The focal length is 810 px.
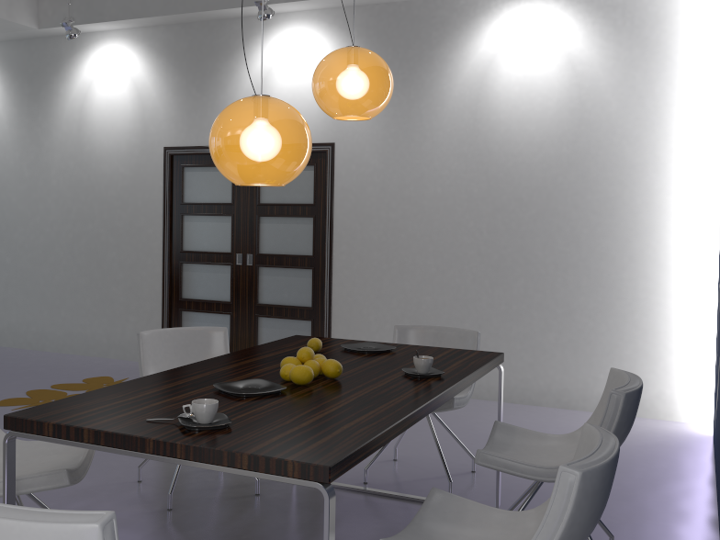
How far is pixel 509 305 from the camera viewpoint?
21.0 ft

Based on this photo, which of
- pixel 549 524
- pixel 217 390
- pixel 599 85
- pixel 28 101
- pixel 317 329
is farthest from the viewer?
pixel 28 101

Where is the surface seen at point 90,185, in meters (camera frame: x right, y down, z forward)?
(-2.66, -0.84, 7.91)

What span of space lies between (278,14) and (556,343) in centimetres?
364

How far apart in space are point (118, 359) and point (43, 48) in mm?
3242

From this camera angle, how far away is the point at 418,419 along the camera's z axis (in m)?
2.76

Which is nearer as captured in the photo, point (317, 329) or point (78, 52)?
point (317, 329)

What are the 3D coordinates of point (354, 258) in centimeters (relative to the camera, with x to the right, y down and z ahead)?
(-4, -10, 689)

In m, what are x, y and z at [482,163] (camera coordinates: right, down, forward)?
(0.96, -0.84, 6.43)

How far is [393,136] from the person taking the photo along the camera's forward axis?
6701mm

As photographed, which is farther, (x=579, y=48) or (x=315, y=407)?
(x=579, y=48)

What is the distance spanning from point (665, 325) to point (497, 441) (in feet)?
9.74

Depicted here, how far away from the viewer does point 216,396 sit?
2.86m

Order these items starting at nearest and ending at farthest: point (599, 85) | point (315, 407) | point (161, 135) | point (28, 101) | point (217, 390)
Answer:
1. point (315, 407)
2. point (217, 390)
3. point (599, 85)
4. point (161, 135)
5. point (28, 101)

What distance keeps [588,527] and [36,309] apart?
23.7 ft

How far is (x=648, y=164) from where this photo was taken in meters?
5.98

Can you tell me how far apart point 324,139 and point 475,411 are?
2589 millimetres

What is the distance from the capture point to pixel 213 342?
4476 millimetres

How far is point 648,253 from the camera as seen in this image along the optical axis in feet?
19.7

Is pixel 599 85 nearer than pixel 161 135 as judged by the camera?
Yes

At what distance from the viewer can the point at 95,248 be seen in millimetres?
7924

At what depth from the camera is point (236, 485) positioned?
4.31 metres

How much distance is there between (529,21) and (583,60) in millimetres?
517
